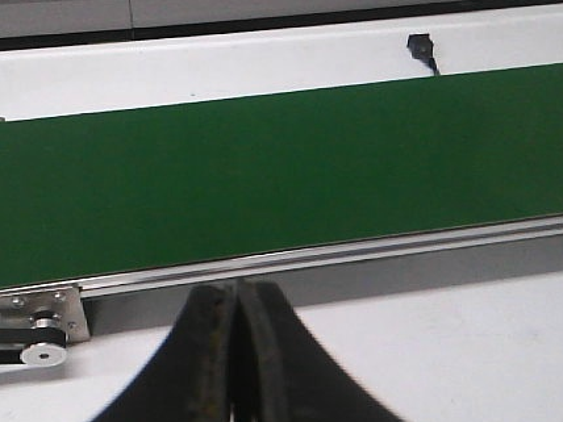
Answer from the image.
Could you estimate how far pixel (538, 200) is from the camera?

44.4 cm

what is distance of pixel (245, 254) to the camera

40.3 cm

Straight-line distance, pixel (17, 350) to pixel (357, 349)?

21.8 cm

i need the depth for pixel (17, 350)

38.5 cm

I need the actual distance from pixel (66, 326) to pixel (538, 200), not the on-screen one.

31.9 cm

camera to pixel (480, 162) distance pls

46.3 cm

